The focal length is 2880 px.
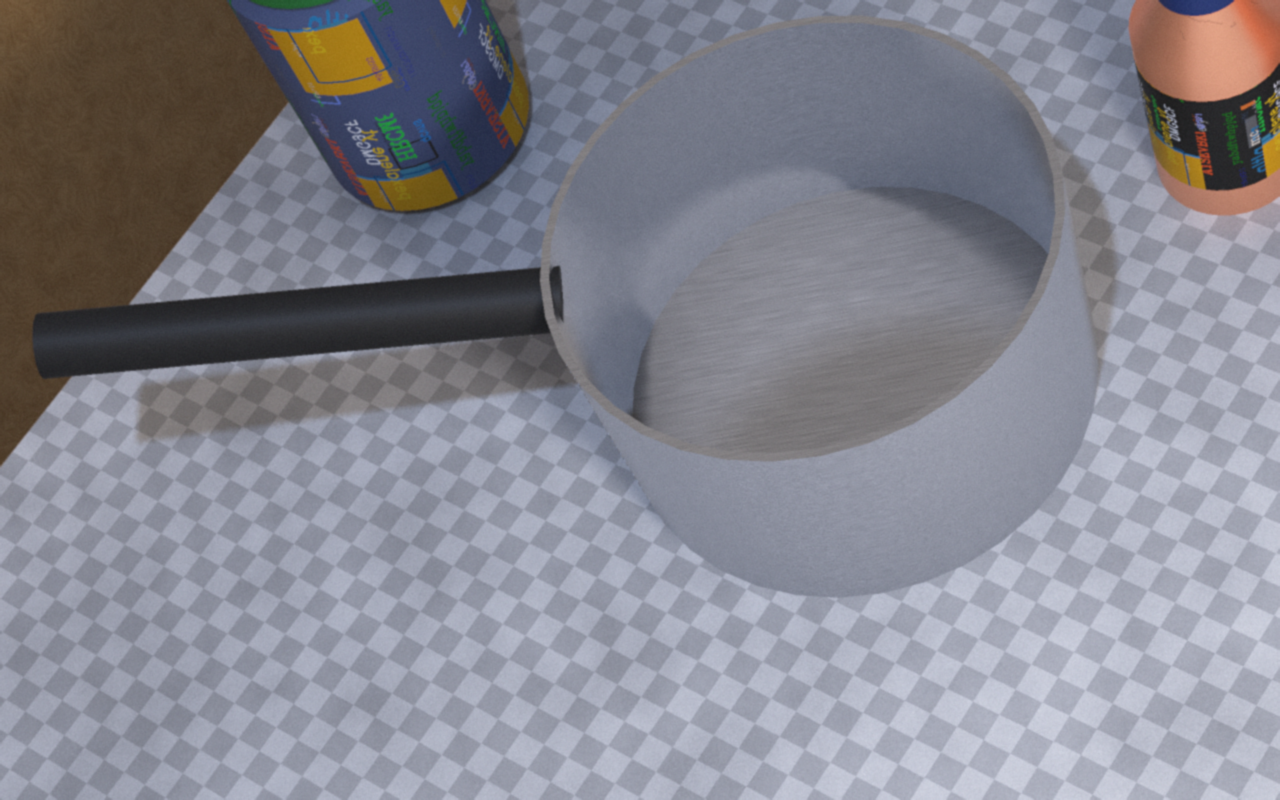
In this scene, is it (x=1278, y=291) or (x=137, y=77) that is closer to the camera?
(x=1278, y=291)

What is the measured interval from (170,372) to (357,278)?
3.07 inches

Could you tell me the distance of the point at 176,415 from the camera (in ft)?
3.48

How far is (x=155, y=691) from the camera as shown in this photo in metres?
1.00

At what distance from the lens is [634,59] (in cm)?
109.1

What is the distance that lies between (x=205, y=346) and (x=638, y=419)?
0.518ft

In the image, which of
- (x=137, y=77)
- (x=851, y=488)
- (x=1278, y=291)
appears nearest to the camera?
(x=851, y=488)

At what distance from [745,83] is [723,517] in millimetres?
157

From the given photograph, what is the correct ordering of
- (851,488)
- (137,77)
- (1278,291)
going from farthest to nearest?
(137,77) > (1278,291) > (851,488)

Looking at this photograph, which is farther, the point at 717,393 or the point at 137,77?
the point at 137,77

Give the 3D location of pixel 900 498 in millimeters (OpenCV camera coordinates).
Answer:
(81, 31, 894)

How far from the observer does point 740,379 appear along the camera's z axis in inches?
39.28

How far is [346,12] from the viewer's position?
3.221 ft

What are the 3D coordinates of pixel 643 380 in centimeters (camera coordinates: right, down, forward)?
(0.1, -0.7, 100.9)

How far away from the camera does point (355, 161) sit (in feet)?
3.46

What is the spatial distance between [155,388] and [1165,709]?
0.40 meters

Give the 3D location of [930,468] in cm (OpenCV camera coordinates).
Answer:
(8.9, 2.1, 88.6)

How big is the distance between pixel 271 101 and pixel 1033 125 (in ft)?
2.32

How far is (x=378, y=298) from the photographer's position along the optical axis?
93.0 centimetres

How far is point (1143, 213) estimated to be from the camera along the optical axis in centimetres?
99.3

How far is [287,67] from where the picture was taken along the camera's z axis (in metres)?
1.01

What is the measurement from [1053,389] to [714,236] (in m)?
0.16
